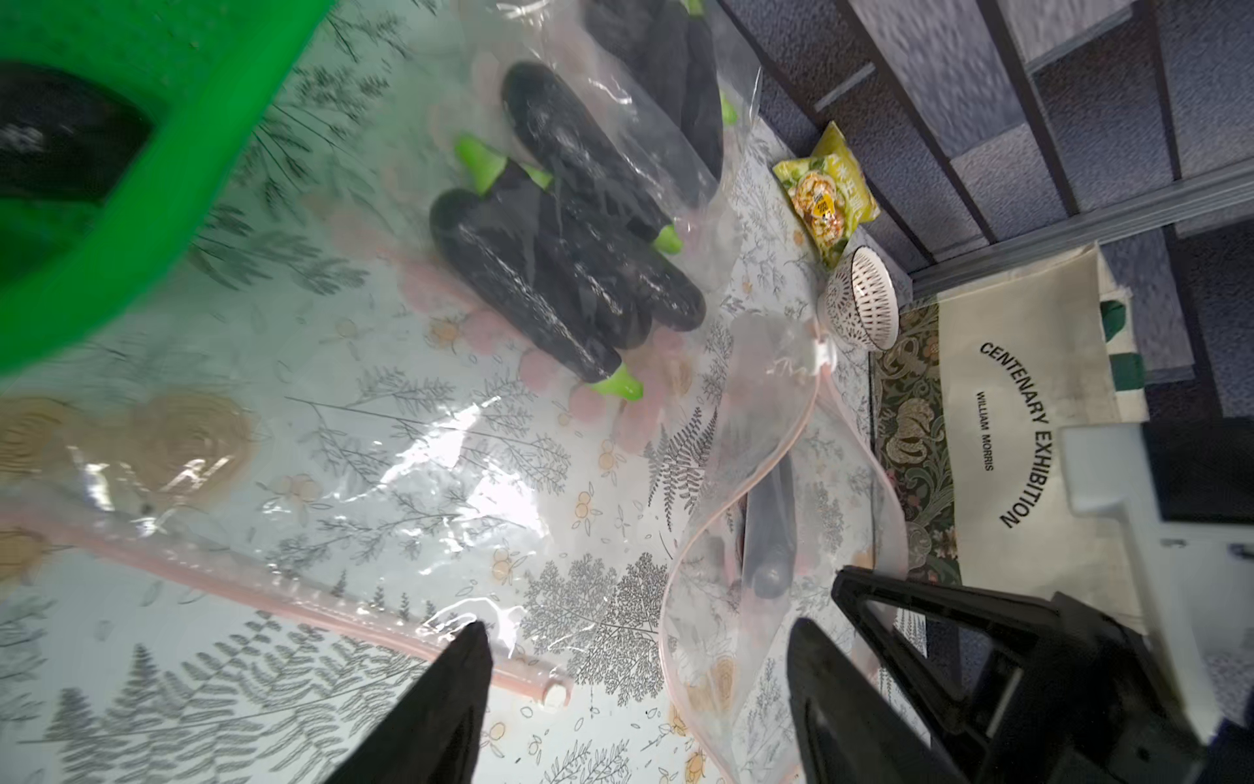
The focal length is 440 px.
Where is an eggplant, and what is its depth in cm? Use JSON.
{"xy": [511, 276], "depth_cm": 24.9}
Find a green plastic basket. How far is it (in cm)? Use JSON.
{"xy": [119, 39], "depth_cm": 18.8}
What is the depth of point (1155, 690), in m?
0.140
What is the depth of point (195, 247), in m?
0.196
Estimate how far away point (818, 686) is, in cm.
8.0
